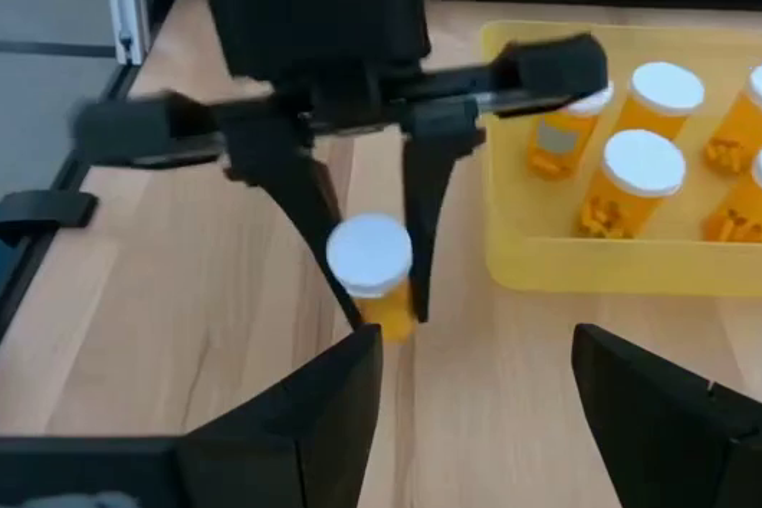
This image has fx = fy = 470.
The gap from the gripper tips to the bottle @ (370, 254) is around 2.1 inches.
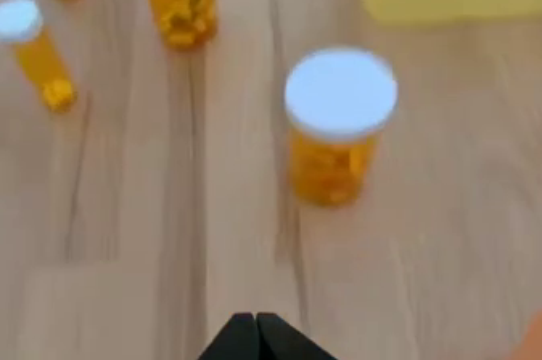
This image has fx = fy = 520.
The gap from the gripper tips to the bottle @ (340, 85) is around 5.6 inches.
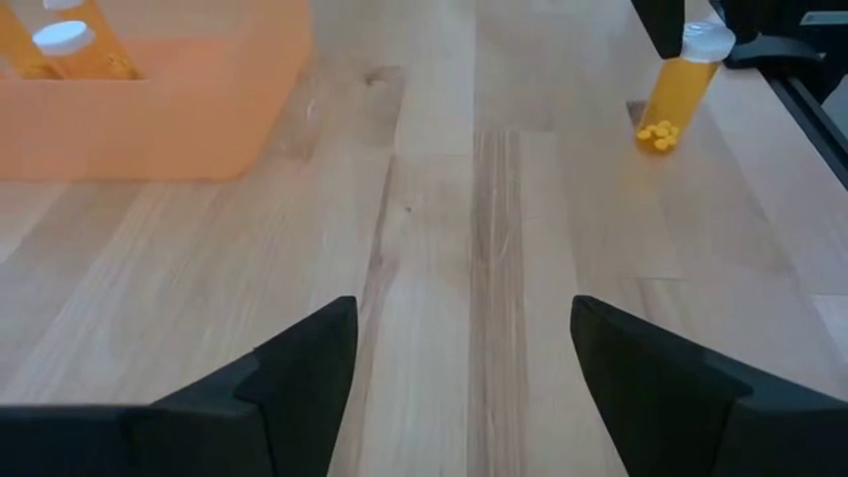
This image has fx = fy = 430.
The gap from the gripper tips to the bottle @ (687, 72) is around 6.8 inches.
